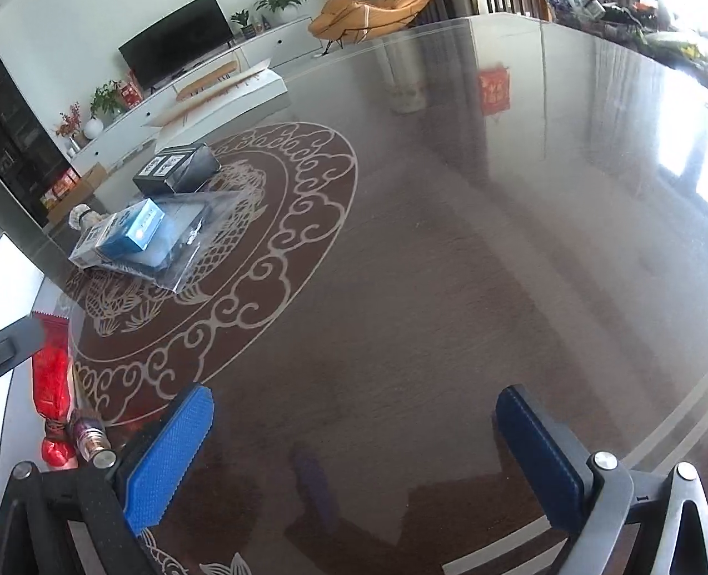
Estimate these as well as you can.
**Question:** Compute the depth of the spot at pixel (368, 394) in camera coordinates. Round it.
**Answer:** 14 centimetres from the camera.

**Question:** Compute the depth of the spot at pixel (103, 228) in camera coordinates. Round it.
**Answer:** 26 centimetres from the camera.

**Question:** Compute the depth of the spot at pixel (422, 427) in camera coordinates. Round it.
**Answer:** 12 centimetres from the camera.

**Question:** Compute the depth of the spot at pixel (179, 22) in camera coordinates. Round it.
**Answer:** 189 centimetres from the camera.

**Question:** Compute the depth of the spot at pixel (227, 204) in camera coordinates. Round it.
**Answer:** 26 centimetres from the camera.

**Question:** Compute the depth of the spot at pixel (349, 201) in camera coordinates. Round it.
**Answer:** 22 centimetres from the camera.

